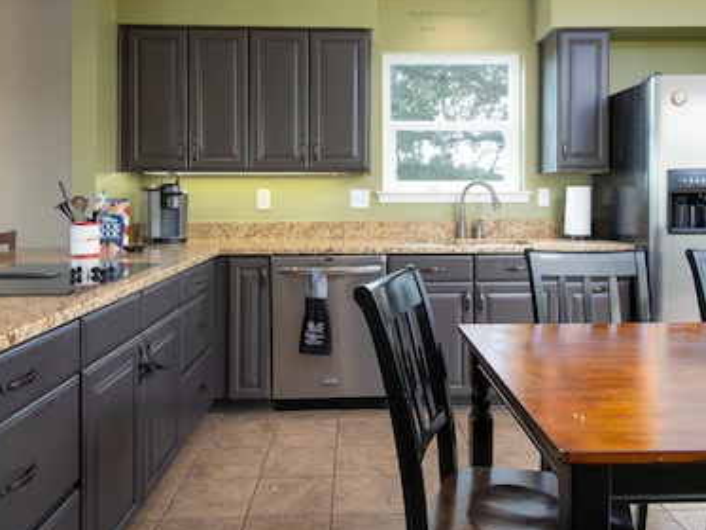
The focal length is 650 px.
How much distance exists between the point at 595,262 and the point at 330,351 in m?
1.79

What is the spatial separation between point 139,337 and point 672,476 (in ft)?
5.94

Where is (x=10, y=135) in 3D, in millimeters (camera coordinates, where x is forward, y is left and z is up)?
(4301, 2081, 804)

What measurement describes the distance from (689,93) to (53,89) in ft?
12.2

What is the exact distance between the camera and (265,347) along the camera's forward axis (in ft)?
11.7

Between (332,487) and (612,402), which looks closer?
(612,402)

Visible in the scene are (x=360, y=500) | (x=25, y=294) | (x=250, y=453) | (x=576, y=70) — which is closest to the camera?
(x=25, y=294)

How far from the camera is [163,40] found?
3796 mm

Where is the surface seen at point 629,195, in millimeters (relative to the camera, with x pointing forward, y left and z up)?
(3433, -1526, 381)

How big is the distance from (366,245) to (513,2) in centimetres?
185

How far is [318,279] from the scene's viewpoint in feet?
11.2

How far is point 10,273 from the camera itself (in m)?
2.39

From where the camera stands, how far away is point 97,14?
357 cm

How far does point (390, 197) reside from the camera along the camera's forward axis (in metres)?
4.10

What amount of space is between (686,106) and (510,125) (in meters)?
1.22

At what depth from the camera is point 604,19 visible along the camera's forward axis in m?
3.60

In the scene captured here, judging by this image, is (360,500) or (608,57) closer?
(360,500)

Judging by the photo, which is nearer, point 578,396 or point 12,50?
point 578,396

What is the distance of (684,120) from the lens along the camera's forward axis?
3091 mm

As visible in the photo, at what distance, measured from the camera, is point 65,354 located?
167 cm

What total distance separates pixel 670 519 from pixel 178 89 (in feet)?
10.6

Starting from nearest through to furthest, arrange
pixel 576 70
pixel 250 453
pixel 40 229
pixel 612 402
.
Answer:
pixel 612 402 < pixel 250 453 < pixel 576 70 < pixel 40 229

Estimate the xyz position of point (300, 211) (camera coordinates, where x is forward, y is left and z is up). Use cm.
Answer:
(414, 32, 34)
